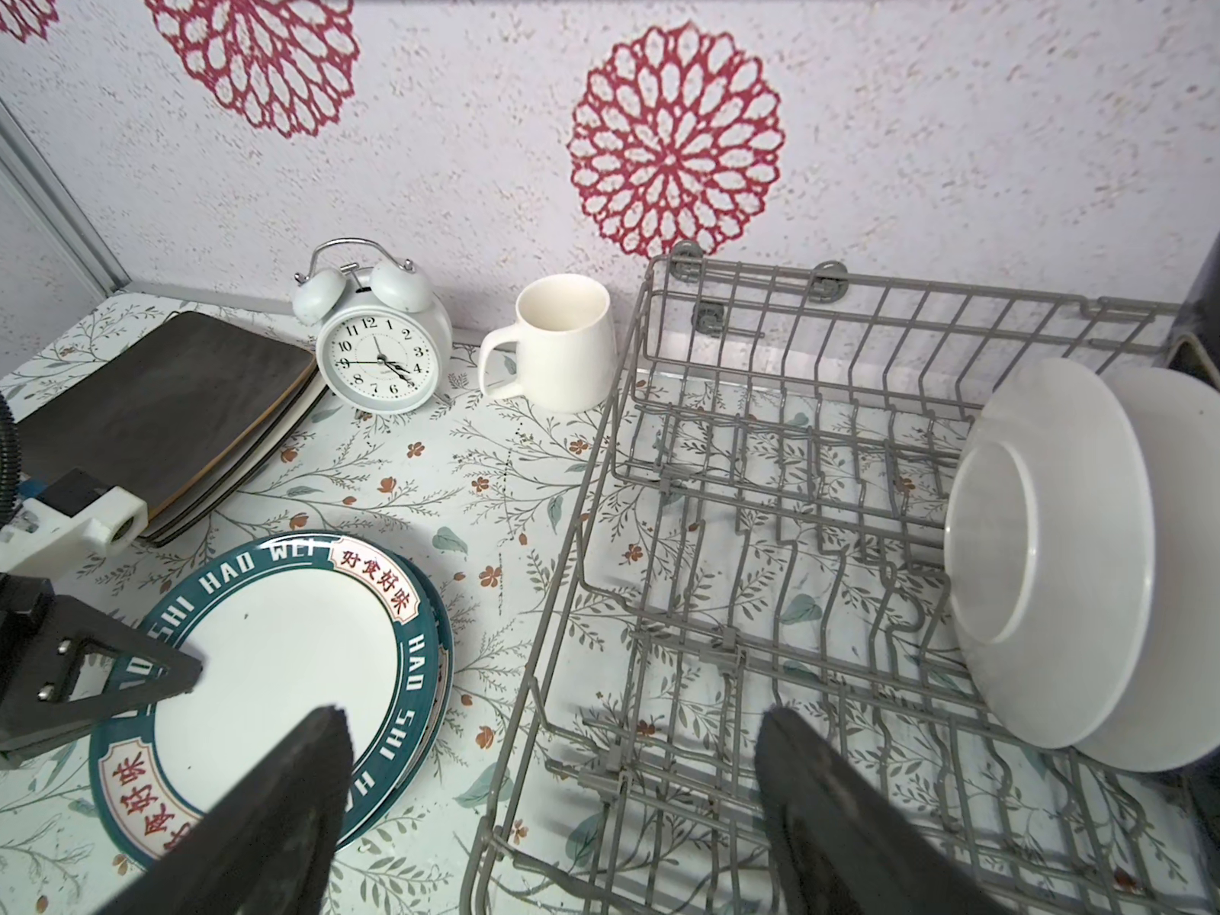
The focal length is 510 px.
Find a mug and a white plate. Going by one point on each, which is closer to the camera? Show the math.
Mug: pixel (563, 338), depth ≈ 41.4 cm
White plate: pixel (1051, 528), depth ≈ 23.4 cm
Compare the depths: 23.4 < 41.4
Closer: white plate
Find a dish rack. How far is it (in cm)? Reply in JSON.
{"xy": [746, 569], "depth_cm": 37.1}
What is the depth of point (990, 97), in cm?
33.4
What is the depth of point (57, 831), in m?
0.298
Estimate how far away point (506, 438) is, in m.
0.464
